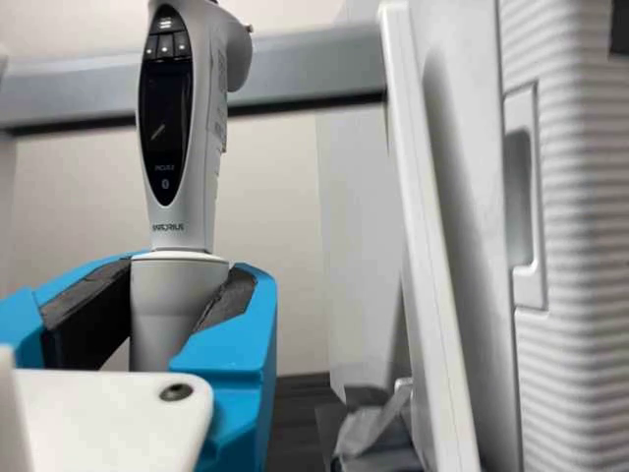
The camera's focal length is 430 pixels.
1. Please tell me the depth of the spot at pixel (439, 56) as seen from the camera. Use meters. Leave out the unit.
0.281
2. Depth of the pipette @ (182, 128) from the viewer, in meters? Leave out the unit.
0.120
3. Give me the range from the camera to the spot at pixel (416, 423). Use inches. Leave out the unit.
9.6
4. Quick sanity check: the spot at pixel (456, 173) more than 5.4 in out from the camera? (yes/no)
yes
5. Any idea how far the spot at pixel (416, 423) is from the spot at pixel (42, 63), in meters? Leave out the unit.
0.320
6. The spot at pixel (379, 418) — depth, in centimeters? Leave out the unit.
29.9
